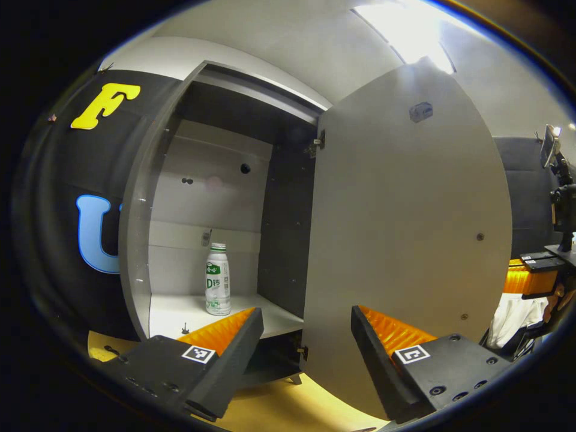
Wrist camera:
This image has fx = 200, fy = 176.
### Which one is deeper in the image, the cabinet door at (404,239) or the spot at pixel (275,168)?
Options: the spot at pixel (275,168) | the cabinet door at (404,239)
the spot at pixel (275,168)

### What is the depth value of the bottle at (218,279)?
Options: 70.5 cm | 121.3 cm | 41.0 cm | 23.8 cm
41.0 cm

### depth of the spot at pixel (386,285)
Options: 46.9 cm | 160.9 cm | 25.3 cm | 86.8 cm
25.3 cm

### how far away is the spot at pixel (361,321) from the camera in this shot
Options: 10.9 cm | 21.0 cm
10.9 cm

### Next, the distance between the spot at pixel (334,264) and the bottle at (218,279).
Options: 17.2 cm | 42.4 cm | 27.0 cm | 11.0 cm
27.0 cm

